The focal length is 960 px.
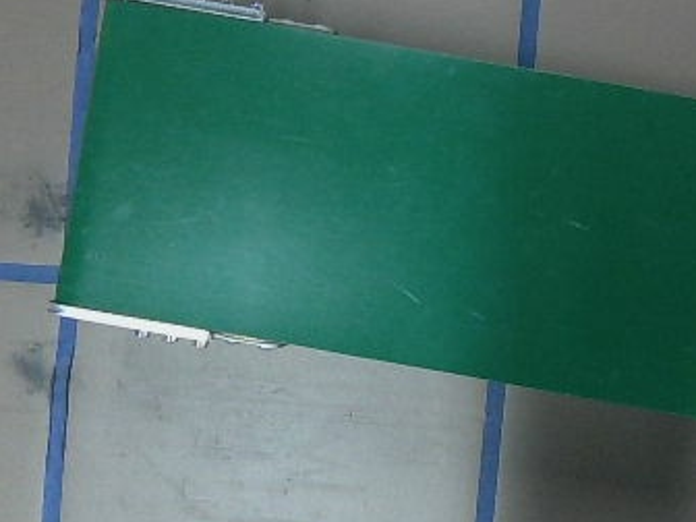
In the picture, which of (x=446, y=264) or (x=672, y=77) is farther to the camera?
(x=672, y=77)

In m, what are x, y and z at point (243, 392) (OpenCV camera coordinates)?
(-0.058, 0.073, 0.540)

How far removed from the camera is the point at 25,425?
0.56m

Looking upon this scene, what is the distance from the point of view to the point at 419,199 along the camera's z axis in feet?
1.50

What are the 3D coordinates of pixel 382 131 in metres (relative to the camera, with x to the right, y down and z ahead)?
(0.017, -0.062, 0.460)

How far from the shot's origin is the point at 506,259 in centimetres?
45.1

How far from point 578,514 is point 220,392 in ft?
0.69

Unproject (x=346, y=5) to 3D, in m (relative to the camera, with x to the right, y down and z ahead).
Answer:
(0.000, -0.141, 0.533)

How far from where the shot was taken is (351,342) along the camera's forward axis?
45.8 centimetres

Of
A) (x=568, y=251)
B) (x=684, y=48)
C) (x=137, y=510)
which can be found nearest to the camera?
(x=568, y=251)

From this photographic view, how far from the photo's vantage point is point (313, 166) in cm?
46.3

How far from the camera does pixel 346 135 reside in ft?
1.51

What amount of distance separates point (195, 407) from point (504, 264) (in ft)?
0.66

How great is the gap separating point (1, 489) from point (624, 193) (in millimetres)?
380

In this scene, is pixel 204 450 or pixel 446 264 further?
pixel 204 450

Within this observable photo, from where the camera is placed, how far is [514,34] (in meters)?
0.52

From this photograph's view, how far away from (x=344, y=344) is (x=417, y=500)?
4.85 inches

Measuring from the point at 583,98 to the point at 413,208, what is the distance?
0.316 feet

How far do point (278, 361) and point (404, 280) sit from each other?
11.5 cm

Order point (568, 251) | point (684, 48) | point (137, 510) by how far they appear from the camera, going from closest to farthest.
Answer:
1. point (568, 251)
2. point (684, 48)
3. point (137, 510)

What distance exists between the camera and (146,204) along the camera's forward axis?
472mm

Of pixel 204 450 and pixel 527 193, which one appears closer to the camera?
pixel 527 193

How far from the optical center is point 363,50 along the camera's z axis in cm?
46.1
